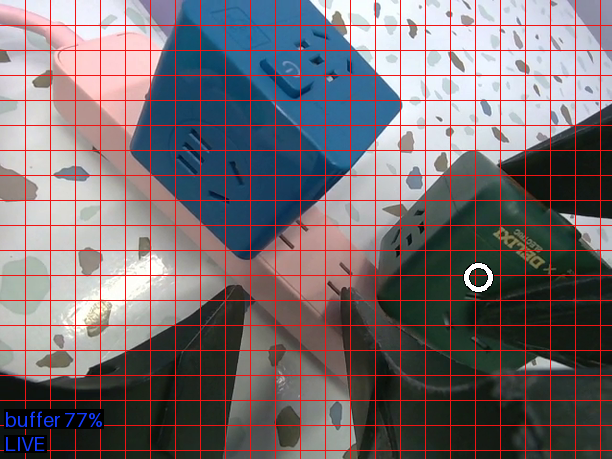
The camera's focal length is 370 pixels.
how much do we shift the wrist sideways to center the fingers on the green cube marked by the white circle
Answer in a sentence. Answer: With respect to the gripper tips, the lateral displacement of the green cube marked by the white circle is 2.3 inches to the right.
